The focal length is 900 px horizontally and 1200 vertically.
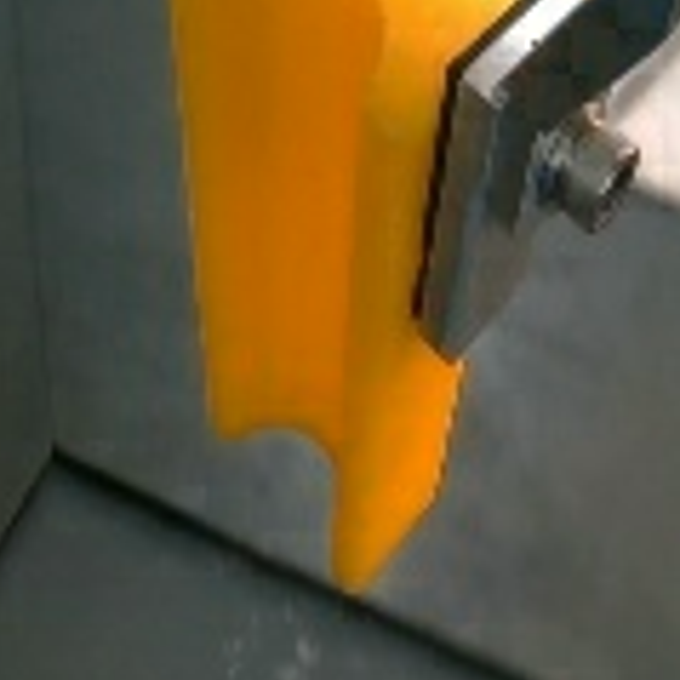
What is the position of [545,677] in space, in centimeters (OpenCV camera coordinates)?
(9.5, 11.7, 41.9)

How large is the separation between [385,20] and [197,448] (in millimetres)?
316

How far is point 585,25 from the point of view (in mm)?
106

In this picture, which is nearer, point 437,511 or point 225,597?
point 225,597

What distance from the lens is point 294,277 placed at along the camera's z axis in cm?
16.3

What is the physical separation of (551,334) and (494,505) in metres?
0.073

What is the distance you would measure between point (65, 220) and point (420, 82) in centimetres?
35.2

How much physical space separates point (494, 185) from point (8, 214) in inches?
13.95

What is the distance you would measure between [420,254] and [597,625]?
0.340m

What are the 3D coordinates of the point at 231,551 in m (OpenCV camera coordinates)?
(-0.052, 0.075, 0.421)

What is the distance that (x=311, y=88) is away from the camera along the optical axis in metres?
0.139

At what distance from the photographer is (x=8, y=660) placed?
1.111ft

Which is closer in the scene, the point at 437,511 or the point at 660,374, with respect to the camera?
the point at 437,511

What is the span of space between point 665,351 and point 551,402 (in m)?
0.064

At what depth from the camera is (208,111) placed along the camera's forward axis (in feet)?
0.475

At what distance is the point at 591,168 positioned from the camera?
10.8 cm

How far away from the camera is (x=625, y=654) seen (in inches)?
16.76

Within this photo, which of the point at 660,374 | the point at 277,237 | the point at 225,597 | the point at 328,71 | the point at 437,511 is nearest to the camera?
the point at 328,71

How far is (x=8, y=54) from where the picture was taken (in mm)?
441

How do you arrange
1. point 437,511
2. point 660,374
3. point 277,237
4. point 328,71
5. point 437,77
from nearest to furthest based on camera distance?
point 437,77
point 328,71
point 277,237
point 437,511
point 660,374

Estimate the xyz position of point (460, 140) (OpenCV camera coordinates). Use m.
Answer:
(0.014, -0.018, 0.108)

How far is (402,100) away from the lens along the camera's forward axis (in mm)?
113

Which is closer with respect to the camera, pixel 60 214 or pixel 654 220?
pixel 60 214
